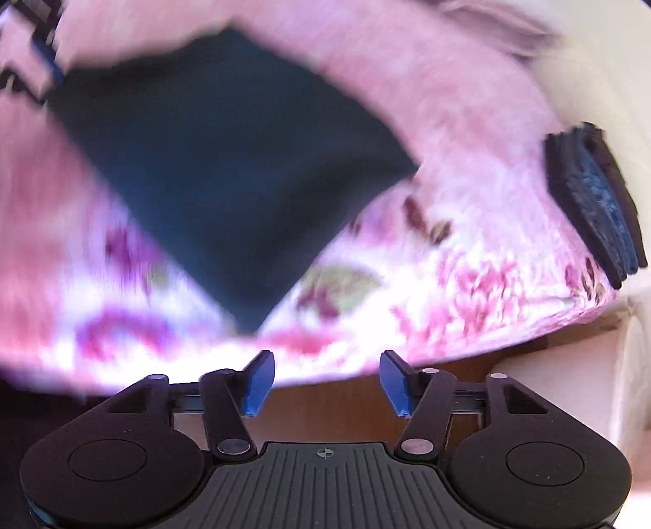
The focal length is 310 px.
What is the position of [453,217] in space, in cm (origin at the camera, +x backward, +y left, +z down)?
(-31.3, -13.7, -5.2)

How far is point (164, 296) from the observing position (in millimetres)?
187

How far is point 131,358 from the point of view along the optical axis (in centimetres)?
17.3

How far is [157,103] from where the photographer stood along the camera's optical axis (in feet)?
0.701

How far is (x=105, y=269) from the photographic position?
0.574 feet

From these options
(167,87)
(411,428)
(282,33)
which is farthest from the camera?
(282,33)

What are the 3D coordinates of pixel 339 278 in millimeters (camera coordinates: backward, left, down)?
(-235, -10, 10)

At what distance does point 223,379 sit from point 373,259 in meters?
0.185

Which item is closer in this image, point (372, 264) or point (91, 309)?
point (91, 309)

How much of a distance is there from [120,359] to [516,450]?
220mm

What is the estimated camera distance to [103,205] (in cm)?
18.4

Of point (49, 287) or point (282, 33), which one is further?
point (282, 33)

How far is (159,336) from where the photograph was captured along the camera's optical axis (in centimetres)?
18.1

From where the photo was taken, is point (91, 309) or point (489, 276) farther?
point (489, 276)

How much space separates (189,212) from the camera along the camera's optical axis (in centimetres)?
20.1

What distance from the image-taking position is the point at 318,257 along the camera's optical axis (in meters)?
0.226

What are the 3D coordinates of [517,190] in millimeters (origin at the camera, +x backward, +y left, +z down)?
(-391, -285, -114)

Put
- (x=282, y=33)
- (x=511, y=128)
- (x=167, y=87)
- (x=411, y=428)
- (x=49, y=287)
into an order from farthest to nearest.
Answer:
(x=511, y=128), (x=282, y=33), (x=167, y=87), (x=49, y=287), (x=411, y=428)

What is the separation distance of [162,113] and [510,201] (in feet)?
1.399

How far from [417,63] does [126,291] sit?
0.504 m

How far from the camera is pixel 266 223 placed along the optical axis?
8.54 inches

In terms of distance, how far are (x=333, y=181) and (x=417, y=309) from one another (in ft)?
0.428

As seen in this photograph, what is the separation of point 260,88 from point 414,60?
1.011ft
